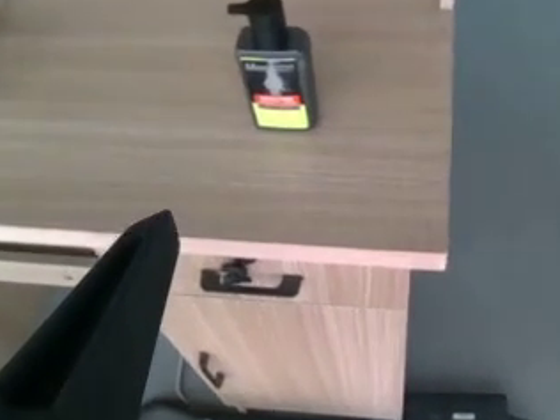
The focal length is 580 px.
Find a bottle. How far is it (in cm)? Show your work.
Pixel: (273, 45)
Edges: (240, 70), (311, 57)
Size in pixels = √((311 - 240)² + (70 - 57)²) = 72 px
True size ≈ 6.5 cm
Distance = focal length × true size / size in pixels = 580 × 6.5 / 72 = 52.4 cm
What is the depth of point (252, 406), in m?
1.08
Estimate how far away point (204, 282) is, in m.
0.60
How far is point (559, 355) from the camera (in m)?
1.21
